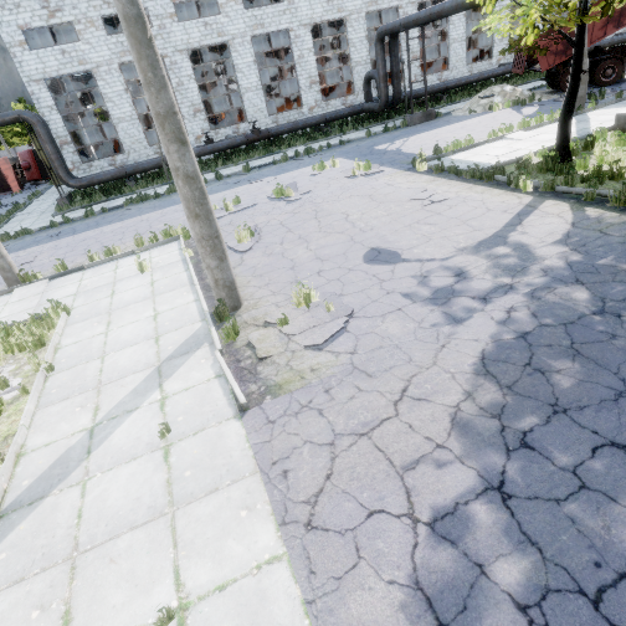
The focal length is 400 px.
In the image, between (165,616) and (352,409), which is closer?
(165,616)

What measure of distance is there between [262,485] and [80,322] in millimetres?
6724

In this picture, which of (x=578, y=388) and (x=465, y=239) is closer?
(x=578, y=388)

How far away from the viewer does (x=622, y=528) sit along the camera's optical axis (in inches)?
132

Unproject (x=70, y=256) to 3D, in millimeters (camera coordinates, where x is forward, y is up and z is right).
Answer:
(13718, 2002, -8556)

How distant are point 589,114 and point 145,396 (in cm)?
1970

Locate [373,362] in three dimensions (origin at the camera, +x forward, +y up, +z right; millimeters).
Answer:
(5720, -693, 853)

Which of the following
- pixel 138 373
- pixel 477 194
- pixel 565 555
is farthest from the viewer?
pixel 477 194

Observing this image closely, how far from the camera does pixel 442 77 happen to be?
109 feet

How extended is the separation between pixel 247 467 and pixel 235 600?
1.33m

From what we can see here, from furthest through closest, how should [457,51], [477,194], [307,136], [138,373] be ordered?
1. [457,51]
2. [307,136]
3. [477,194]
4. [138,373]

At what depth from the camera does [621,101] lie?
1735 cm

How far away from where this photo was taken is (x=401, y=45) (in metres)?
30.9

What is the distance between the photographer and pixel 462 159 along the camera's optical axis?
47.0 ft

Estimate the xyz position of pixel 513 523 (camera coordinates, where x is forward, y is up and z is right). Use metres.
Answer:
(3.53, -1.82, 1.73)

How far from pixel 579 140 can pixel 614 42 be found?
103 feet

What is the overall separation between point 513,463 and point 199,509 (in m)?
3.23

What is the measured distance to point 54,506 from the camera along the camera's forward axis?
4616mm

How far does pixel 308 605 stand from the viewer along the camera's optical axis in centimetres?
329

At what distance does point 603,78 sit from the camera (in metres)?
20.9

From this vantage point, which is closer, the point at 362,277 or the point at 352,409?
the point at 352,409

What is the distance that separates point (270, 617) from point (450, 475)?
206 cm

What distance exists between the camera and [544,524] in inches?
137
